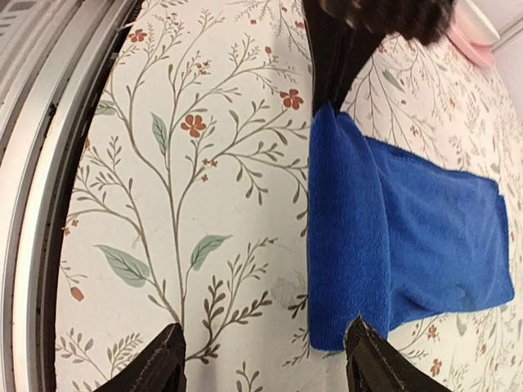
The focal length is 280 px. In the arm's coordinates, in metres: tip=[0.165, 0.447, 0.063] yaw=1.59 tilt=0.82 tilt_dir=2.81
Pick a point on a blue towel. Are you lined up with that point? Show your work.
Blue towel: pixel (407, 240)
Spot straight below the gripper: (233, 319)
Error right in the picture ≈ 0.125 m
Error up in the picture ≈ 0.044 m
Picture right, in the arm's axes = (cos(yaw), sin(yaw)) = (cos(1.59), sin(1.59)) = (-0.019, 1.000)
Picture up, in the arm's axes = (-sin(yaw), cos(yaw)) = (-1.000, -0.019)
Move = error right * picture right + error up * picture up = 0.125 * (-0.019, 1.000) + 0.044 * (-1.000, -0.019) = (-0.046, 0.124) m
Target = tip + move = (0.165, 0.447) + (-0.046, 0.124) = (0.119, 0.571) m
Length of the move = sqrt((-0.046)^2 + 0.124^2) = 0.132 m
Lined up (within 0.02 m)? 0.132 >= 0.02, so no
